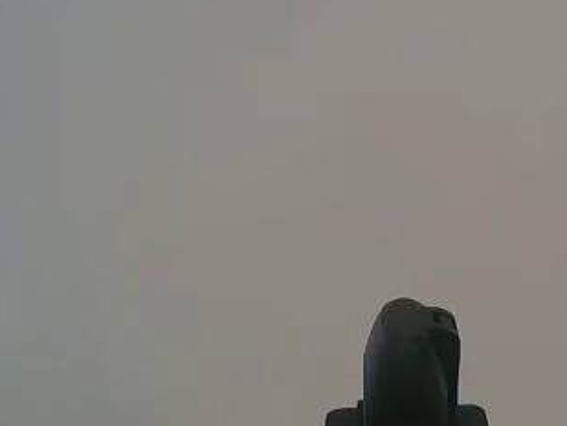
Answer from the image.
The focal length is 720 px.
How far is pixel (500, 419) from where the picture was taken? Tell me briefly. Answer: From the viewpoint of this photo, pixel (500, 419) is 53.3 centimeters away.
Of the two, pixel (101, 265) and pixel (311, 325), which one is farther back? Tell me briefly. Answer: Between pixel (311, 325) and pixel (101, 265), the one that lies farther from the camera is pixel (101, 265).
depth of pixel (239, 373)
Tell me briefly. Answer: From the viewpoint of this photo, pixel (239, 373) is 64.1 centimeters away.
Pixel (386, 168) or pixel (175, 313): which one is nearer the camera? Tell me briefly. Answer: Measured from the camera, the closer of pixel (386, 168) and pixel (175, 313) is pixel (386, 168).
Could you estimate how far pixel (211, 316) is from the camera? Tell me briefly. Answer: Relative to the camera, pixel (211, 316) sits at a depth of 64.3 centimeters.
